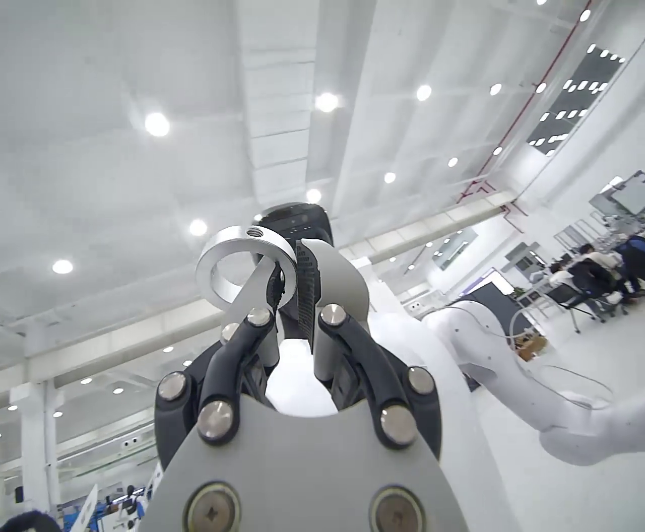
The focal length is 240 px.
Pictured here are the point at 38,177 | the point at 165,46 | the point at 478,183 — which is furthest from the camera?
the point at 478,183

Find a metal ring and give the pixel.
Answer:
(209, 282)

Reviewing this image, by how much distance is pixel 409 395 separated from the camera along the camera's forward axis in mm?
66

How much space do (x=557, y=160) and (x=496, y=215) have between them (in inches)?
73.72

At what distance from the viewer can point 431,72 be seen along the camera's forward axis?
12.611ft

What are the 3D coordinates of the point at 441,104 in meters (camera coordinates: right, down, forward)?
(2.483, -2.877, 4.357)

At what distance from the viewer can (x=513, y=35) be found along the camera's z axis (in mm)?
3846

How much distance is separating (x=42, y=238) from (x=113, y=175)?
1373 millimetres

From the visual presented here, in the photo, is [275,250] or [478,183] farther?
[478,183]

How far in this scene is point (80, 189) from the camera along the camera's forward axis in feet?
9.650

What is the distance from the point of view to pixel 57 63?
206.8 cm

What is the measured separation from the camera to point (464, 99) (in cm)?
450.7

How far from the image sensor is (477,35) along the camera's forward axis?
3.645 metres

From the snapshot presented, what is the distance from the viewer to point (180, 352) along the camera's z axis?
5412 millimetres

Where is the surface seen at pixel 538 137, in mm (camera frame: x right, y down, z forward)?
(5612, -2918, 5406)

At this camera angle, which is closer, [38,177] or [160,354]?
[38,177]

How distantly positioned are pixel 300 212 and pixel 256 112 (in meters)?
3.304

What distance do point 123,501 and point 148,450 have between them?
1195mm
